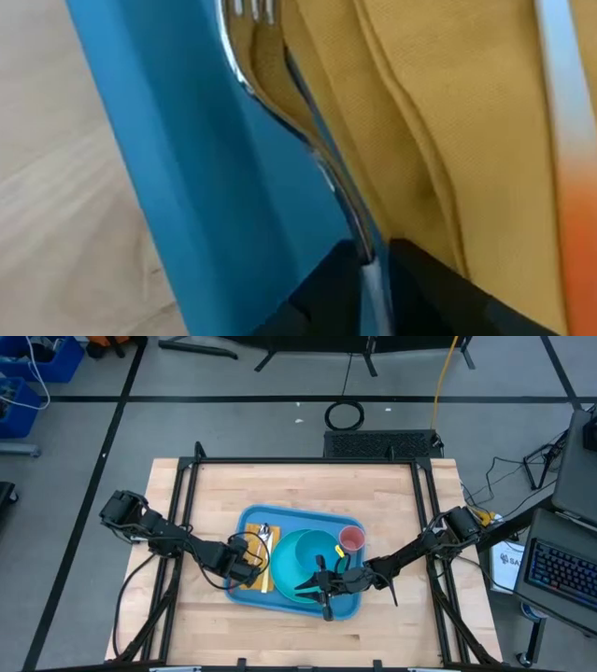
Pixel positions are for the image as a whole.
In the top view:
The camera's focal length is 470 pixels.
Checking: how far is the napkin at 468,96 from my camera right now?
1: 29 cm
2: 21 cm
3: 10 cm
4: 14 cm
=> 3
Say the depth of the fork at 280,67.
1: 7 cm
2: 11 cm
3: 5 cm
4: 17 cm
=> 2
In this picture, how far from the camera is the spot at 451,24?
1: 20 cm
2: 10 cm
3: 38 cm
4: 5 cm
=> 2
